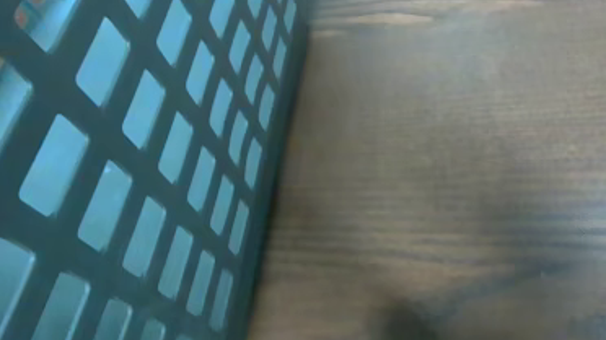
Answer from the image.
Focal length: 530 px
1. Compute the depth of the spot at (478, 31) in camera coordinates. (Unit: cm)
Approx. 34 cm.
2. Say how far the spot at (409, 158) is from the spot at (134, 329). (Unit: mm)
Approx. 183 mm.
